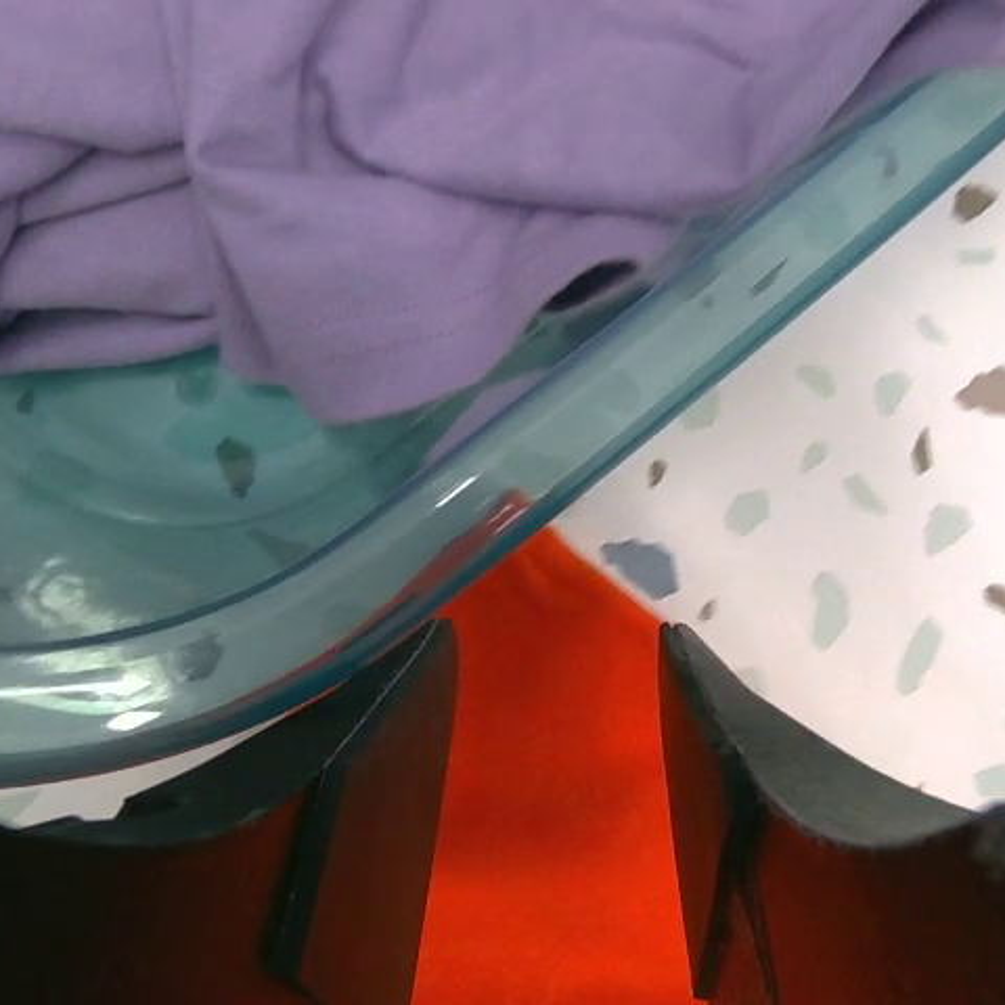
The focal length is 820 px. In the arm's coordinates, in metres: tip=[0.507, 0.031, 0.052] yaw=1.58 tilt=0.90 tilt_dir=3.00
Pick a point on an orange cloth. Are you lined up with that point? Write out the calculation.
Orange cloth: at (555, 888)
Spot straight below the gripper: (532, 625)
Error right in the image ≈ 0.005 m
Error up in the image ≈ -0.059 m
Image right, in the arm's axes = (cos(yaw), sin(yaw)) = (cos(1.58), sin(1.58)) = (-0.009, 1.000)
Image up, in the arm's axes = (-sin(yaw), cos(yaw)) = (-1.000, -0.009)
Move = error right × image right + error up × image up = 0.005 × (-0.009, 1.000) + (-0.059) × (-1.000, -0.009) = (0.059, 0.006) m
Target = tip + move = (0.507, 0.031) + (0.059, 0.006) = (0.566, 0.037) m
Distance to move = √(0.059² + 0.006²) = 0.059 m
Lined up (within 0.02 m)? 0.059 ≥ 0.02, so no
